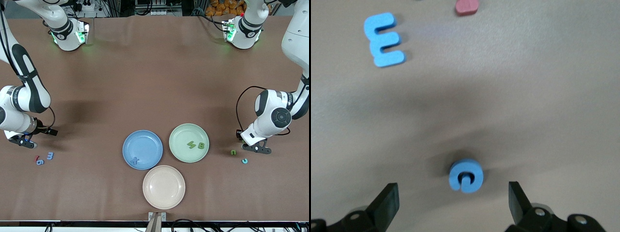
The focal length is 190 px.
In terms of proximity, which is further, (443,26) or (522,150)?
(522,150)

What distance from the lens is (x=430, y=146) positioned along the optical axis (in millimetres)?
171

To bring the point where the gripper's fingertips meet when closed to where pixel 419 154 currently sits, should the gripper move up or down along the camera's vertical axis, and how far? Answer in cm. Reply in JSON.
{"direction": "up", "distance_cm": 2.5}

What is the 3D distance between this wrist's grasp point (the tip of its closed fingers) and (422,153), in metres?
0.040

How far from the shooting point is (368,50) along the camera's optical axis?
150 mm

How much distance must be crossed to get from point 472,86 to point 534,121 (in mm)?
64

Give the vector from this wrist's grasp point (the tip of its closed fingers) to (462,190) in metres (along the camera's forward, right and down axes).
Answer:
(0.009, 0.007, 0.008)

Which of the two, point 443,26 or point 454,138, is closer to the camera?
point 443,26

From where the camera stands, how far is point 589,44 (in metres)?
0.154

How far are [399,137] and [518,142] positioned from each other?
0.356 ft

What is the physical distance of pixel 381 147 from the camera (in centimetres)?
16.9

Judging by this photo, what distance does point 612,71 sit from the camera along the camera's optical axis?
159 millimetres

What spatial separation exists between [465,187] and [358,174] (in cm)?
10.1

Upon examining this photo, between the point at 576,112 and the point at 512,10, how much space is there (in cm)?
10.3

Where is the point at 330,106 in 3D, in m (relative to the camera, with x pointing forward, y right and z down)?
(0.159, -0.117, -0.009)

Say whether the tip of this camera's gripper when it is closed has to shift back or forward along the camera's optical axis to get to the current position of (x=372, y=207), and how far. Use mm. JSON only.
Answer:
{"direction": "back", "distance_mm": 50}

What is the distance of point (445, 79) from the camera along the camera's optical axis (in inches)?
6.18

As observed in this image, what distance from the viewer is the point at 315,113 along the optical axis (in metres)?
0.160

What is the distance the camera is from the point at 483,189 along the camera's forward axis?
18.2 centimetres

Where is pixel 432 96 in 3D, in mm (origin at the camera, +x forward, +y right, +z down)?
(160, -29, -17)

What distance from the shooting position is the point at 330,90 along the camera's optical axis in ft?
0.513

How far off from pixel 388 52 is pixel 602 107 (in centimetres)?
18.8

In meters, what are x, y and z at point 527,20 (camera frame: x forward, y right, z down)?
(0.148, 0.049, -0.077)

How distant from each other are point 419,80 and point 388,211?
101mm
